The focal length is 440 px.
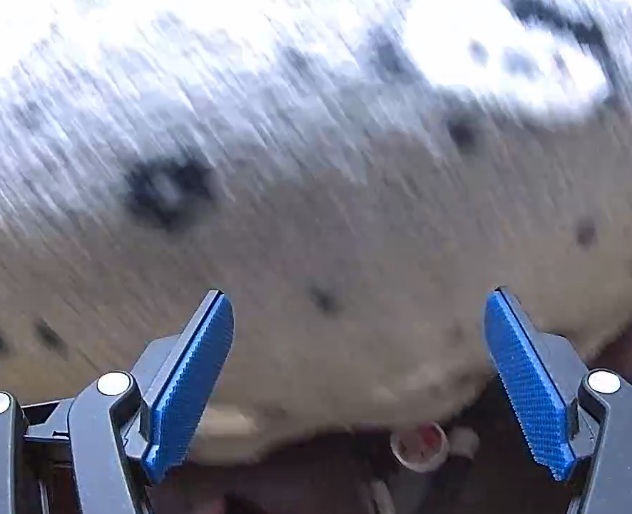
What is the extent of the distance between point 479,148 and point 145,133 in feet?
0.391

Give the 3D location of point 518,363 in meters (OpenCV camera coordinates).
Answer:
(0.045, 0.025, 0.090)

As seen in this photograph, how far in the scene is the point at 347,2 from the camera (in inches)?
6.71

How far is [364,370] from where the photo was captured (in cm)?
18.8

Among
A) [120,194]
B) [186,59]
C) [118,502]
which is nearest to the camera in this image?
[118,502]

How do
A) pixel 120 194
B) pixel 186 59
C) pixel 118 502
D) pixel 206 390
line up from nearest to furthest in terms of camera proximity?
1. pixel 118 502
2. pixel 206 390
3. pixel 120 194
4. pixel 186 59

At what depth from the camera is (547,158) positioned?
0.144 metres

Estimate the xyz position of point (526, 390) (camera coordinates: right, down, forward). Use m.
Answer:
(0.044, 0.030, 0.084)

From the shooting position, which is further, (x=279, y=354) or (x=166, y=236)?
(x=279, y=354)

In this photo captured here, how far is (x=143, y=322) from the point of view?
14.8cm

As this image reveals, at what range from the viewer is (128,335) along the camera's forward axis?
0.150 m

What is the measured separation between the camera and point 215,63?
0.157 meters

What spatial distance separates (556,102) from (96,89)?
0.610 ft

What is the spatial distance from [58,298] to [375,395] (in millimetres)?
159

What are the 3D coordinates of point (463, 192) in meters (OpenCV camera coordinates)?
(0.050, -0.021, 0.144)

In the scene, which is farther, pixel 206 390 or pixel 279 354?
pixel 279 354

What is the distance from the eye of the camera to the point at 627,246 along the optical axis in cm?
16.9

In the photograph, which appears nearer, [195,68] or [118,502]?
[118,502]

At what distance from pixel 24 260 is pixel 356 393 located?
16.1 cm

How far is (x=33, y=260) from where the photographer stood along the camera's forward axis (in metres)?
0.136

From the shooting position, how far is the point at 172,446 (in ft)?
0.254

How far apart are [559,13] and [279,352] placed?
0.648 feet

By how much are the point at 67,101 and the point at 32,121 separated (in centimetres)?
1.8
